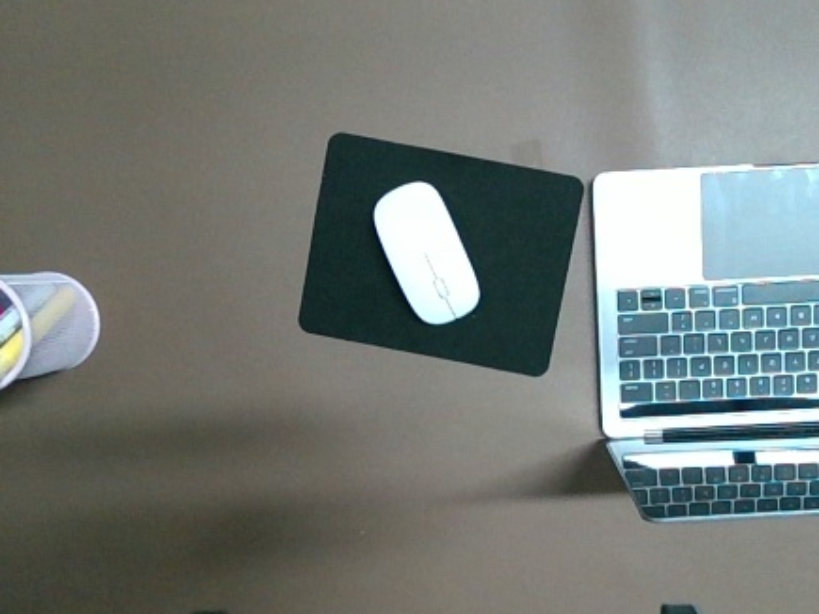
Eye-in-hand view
Input: For a two-finger grasp, how wide is the white mouse at (420, 242) (meters)? Number only.
Output: 0.057
Input: What's the physical length of the white mouse at (420, 242) (meters)? Number only.
Output: 0.109
Input: Please tell me the depth of the white mouse at (420, 242) as seen from the camera. In meters, please. Number only.
Output: 0.563
